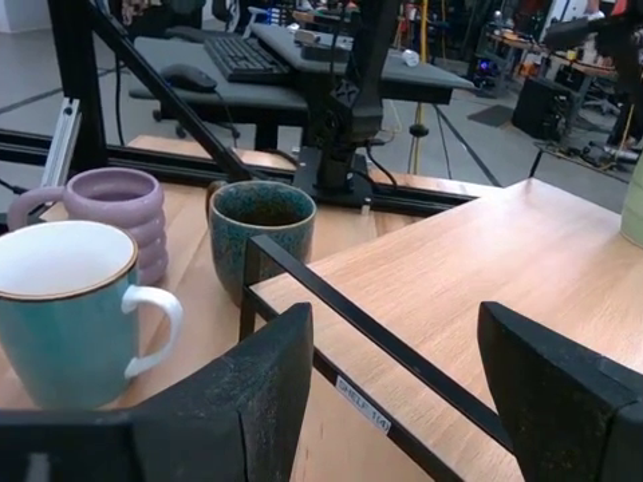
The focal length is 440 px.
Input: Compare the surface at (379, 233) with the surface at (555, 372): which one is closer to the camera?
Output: Measured from the camera, the closer of the surface at (379, 233) and the surface at (555, 372) is the surface at (555, 372).
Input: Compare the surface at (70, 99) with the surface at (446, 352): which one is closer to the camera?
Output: Measured from the camera, the closer of the surface at (70, 99) and the surface at (446, 352) is the surface at (446, 352).
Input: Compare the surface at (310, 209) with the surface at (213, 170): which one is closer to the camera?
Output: Measured from the camera, the closer of the surface at (310, 209) and the surface at (213, 170) is the surface at (310, 209).
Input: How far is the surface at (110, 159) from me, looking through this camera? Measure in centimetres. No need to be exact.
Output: In this image, the depth of the surface at (110, 159) is roughly 69 centimetres.
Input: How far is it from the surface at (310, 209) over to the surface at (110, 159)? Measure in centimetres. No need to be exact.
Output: As the crow flies, the surface at (310, 209) to the surface at (110, 159) is 40 centimetres.
